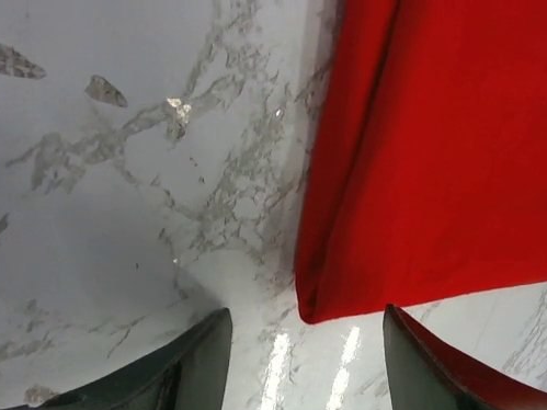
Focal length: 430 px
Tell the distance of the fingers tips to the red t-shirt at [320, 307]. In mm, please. About 7 mm.
